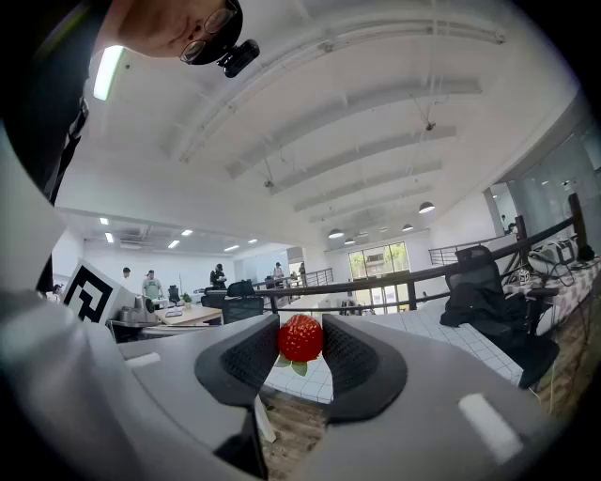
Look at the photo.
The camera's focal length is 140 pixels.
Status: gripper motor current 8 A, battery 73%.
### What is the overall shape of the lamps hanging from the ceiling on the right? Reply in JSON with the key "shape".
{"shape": "dome"}

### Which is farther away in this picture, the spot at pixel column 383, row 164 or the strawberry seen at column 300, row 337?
spot at pixel column 383, row 164

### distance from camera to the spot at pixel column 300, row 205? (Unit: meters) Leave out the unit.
5.33

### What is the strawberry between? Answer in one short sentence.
The strawberry is between the two dark fingers of the gripper.

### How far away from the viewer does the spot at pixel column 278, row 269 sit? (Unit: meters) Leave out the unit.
5.53

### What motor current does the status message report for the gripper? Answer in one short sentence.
The gripper motor current is 8 A.

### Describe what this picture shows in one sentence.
A gripper holds a red strawberry in a large white office space, with people, desks and chairs in the background and a person wearing glasses leaning in at the top.

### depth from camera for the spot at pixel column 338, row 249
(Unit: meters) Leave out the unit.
6.37

